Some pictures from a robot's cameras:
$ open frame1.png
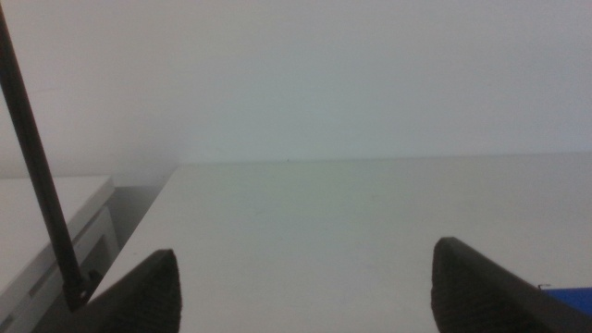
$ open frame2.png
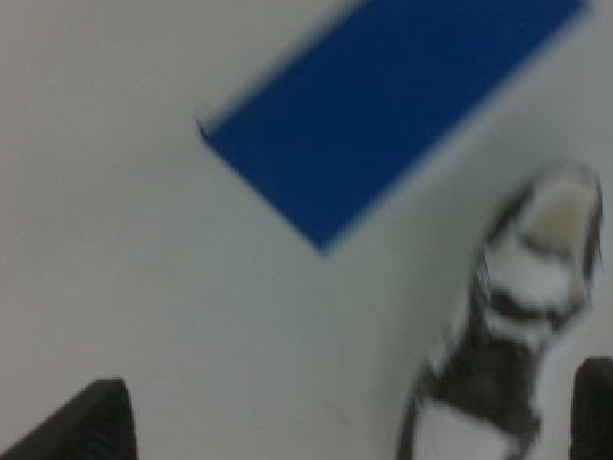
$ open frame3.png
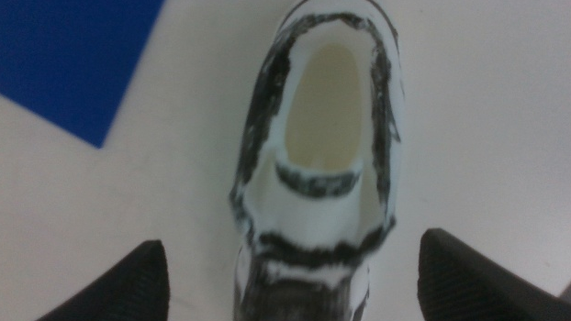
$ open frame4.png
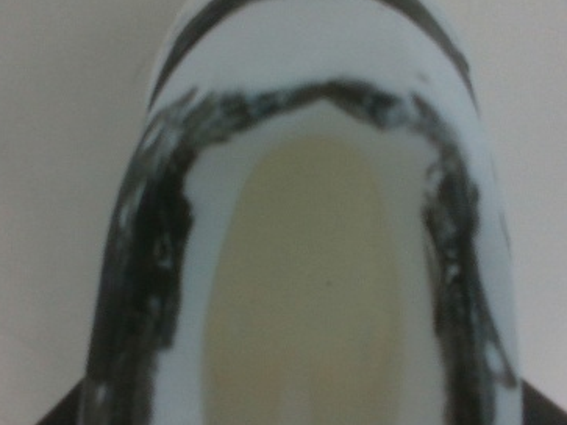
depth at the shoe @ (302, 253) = 94 millimeters.
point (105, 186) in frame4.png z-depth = 137 millimeters.
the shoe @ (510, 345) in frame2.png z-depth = 279 millimeters.
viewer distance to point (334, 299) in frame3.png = 134 millimeters.
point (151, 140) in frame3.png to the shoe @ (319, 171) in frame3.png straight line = 95 millimeters.
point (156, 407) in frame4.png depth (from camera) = 75 millimeters.
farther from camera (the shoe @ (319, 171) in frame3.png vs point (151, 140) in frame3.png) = Point (151, 140) in frame3.png.
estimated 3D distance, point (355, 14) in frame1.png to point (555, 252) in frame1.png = 372 millimeters.
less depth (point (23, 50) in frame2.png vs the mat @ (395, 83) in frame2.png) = The mat @ (395, 83) in frame2.png.
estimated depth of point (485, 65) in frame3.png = 159 millimeters.
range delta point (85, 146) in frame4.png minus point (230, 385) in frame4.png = 41 millimeters.
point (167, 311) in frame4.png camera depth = 74 millimeters.
